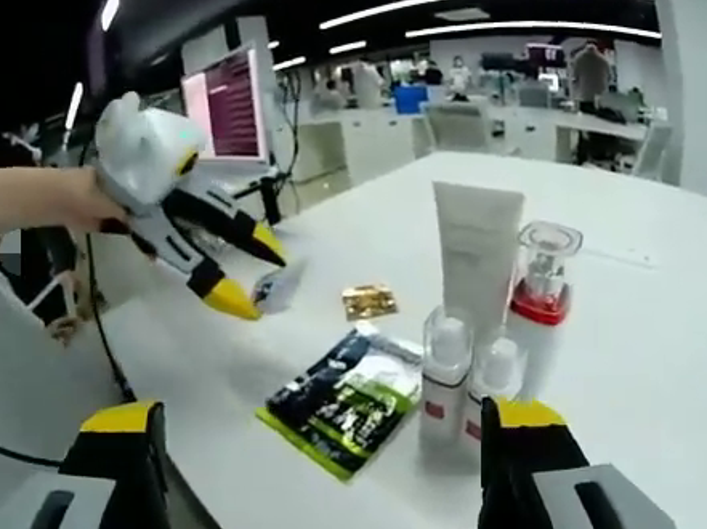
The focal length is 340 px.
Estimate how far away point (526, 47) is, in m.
3.660
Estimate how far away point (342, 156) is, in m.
3.747
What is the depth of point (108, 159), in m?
0.204
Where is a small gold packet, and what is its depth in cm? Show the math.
Position in the image: (364, 302)
Edges: (344, 305), (394, 297)
Apparent size = sqrt((394 - 344)^2 + (305 - 297)^2) = 51 px
Actual size ≈ 6.4 cm
Depth = focal length * actual size / apparent size = 340 * 6.4 / 51 = 42.7 cm
